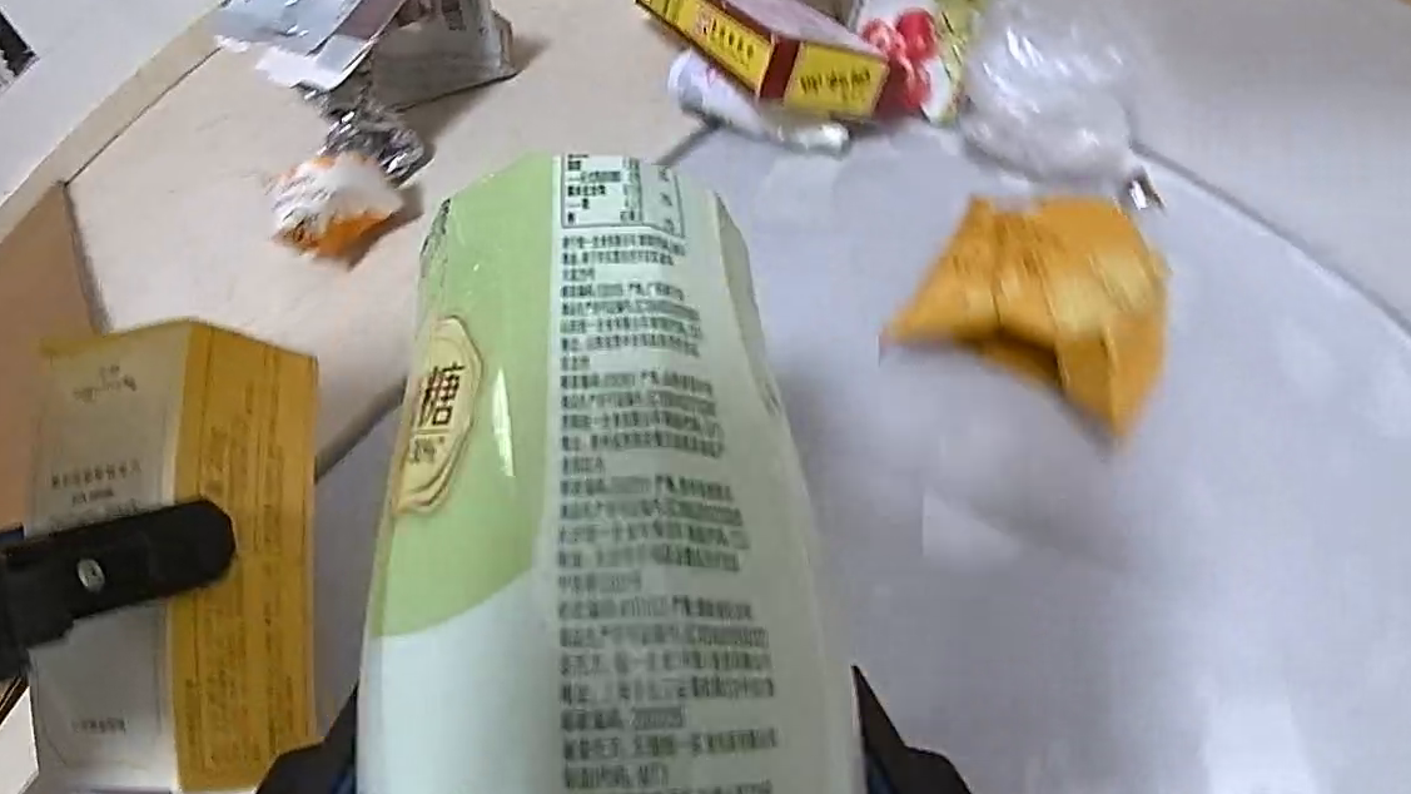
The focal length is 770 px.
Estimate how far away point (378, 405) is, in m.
0.26
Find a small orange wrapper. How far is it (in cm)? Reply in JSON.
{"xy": [1051, 289], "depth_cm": 16.1}
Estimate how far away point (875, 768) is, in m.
0.09
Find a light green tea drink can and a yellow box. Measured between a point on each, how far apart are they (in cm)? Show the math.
Light green tea drink can: at (612, 793), depth ~ 7.1 cm
Yellow box: at (188, 690), depth ~ 14.6 cm
Offset across the image ~ 9.5 cm
Depth offset = 14.6 - 7.1 = 7.5 cm
Distance = sqrt(offset across the image**2 + depth offset**2) = sqrt(9.5**2 + 7.5**2) = 12.1 cm
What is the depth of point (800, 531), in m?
0.09
